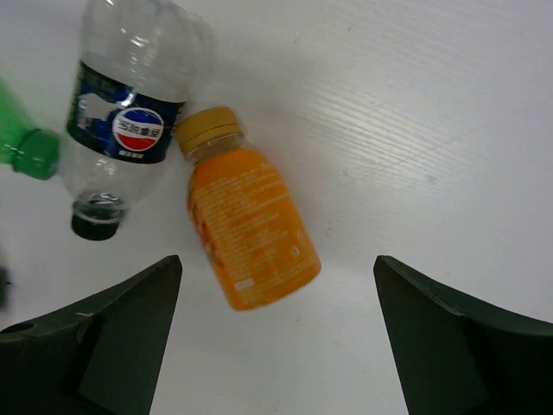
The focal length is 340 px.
If y coordinates were measured upward from the bottom edge of the photo, which of the dark blue label at (125, 125) or the orange bottle at (244, 215) would have the larger y?
[A] the orange bottle [B] the dark blue label
Answer: B
Which edge should a side-to-side scan start from, left or right, if the orange bottle at (244, 215) is meant to come ahead of the green bottle at (29, 149)?
[A] left [B] right
Answer: B
Which way, right or left, should the view swing so the shot moves off the green bottle at (29, 149) and onto the labelled bottle at (144, 47)?
[A] right [B] left
Answer: A
Which side edge of the image does the orange bottle at (244, 215) manage to be nearer to than the dark blue label at (125, 125), left or right?
[A] left [B] right
Answer: B
Working up from the photo's lower edge, would the labelled bottle at (144, 47) be met sooner than the orange bottle at (244, 215)?
[A] yes [B] no
Answer: B
Which way, left or right, is the wrong direction to pan the camera to centre the labelled bottle at (144, 47)?
[A] right [B] left
Answer: A
